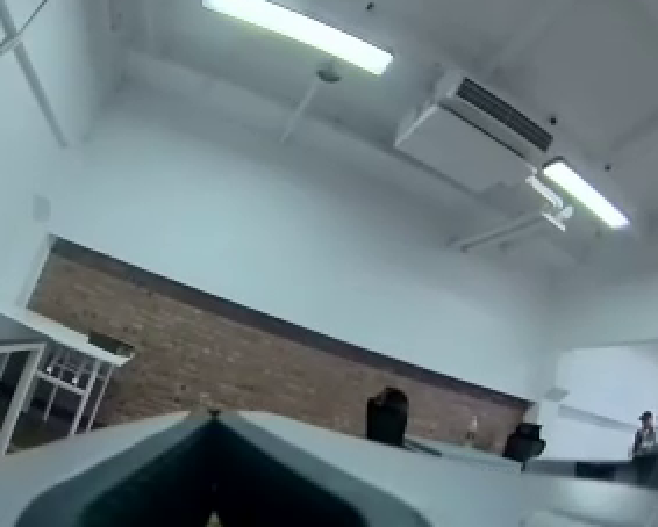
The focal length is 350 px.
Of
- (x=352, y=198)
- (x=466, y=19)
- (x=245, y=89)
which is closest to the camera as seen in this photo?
(x=466, y=19)

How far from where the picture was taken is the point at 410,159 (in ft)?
10.00

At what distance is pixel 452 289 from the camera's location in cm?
340.0

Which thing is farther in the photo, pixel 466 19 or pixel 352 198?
pixel 352 198

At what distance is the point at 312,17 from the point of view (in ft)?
5.41

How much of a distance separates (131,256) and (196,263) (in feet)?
1.61

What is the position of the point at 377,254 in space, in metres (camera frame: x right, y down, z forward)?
(0.419, -0.078, 3.120)

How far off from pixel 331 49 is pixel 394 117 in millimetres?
1156

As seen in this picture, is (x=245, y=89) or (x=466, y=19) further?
(x=245, y=89)

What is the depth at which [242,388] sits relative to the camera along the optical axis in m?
2.57

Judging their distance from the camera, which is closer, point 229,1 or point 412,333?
point 229,1

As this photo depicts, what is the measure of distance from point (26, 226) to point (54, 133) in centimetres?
71.6

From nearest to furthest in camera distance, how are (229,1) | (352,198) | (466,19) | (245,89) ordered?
(229,1) < (466,19) < (245,89) < (352,198)

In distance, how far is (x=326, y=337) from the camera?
2931 mm

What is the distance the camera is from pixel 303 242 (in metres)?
2.85

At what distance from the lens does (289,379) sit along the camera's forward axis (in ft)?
8.99

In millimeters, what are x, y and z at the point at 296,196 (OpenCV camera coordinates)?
(-255, -558, 2898)

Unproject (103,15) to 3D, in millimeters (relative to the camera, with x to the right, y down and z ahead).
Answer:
(-1405, -1736, 1721)

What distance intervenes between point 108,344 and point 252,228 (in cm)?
138.3

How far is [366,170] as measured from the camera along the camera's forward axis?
321.6 cm

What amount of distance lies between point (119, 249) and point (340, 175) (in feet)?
6.45

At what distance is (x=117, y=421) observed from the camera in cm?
211.4

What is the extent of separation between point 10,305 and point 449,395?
3.67 m
